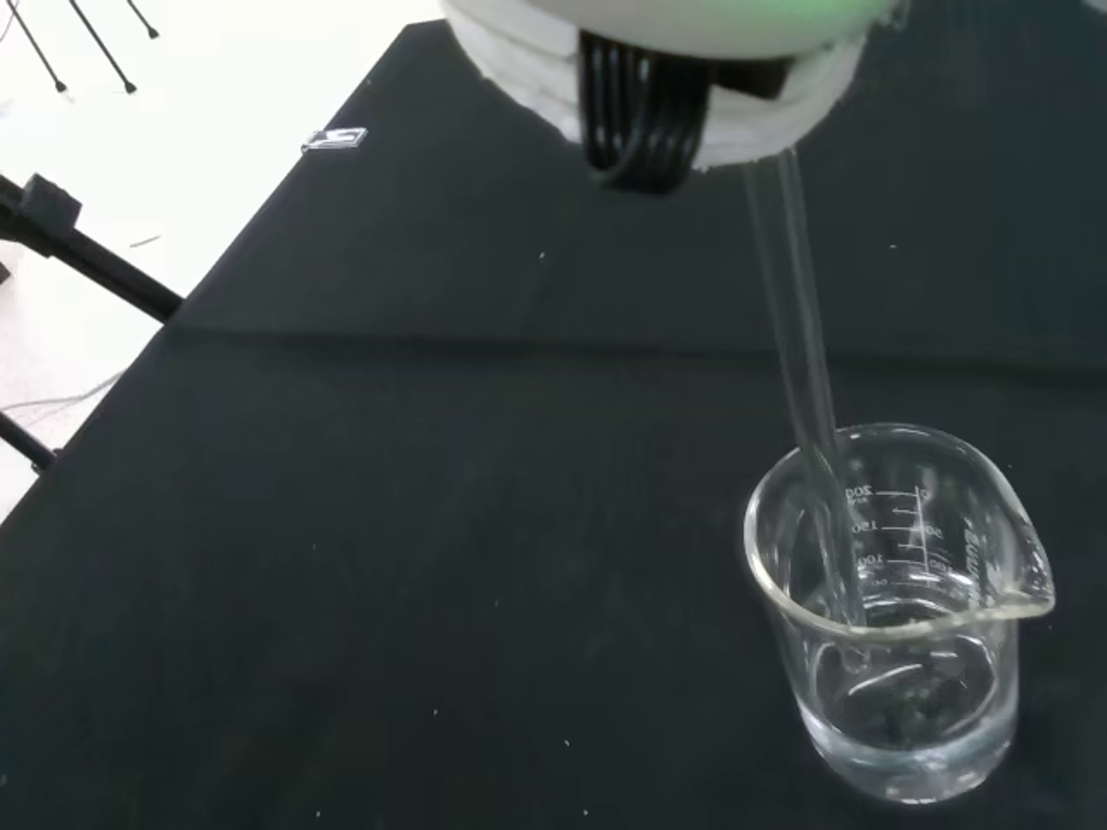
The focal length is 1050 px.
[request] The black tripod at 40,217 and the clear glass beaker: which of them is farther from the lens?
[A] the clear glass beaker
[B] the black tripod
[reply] B
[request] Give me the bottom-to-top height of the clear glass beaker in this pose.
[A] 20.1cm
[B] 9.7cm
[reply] B
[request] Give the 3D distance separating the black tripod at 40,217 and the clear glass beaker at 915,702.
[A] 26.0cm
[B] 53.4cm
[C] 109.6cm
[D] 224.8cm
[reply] B
